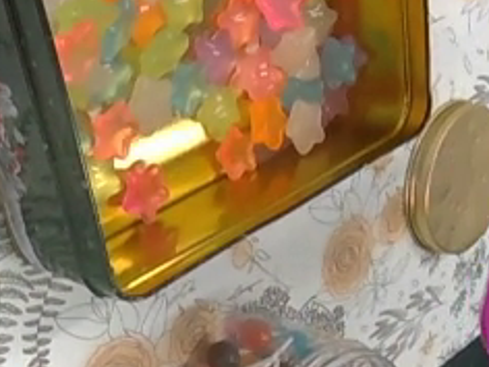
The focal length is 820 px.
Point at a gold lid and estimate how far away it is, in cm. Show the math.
Location: (458, 171)
Endpoints: (432, 250), (480, 106)
Size in the image = √((480 − 432)² + (250 − 106)²) = 152 px
Real size ≈ 8.1 cm
Depth = focal length × real size ÷ size in the image = 820 × 8.1 ÷ 152 = 43.7 cm
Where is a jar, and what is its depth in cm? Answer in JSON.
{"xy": [255, 357], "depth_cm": 34.6}
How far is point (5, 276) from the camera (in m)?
0.281
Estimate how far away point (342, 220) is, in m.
0.399
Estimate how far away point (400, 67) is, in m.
0.328
